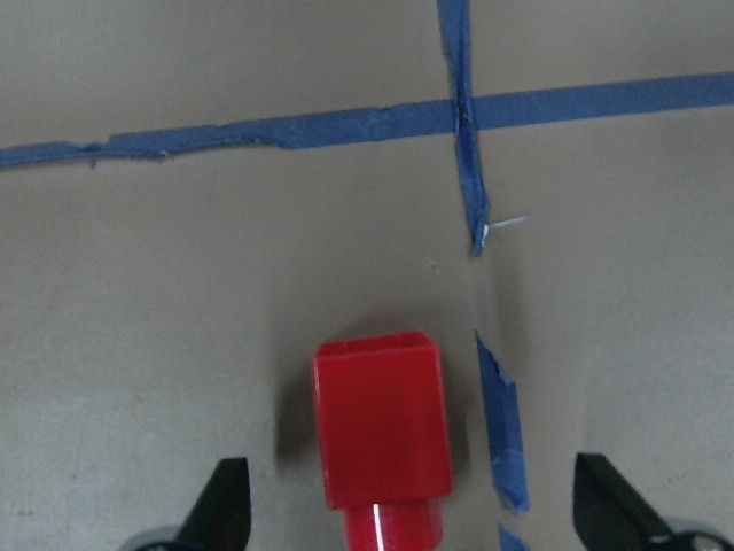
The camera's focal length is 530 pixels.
the red block at x=380, y=425 separation from fingertips: 4cm
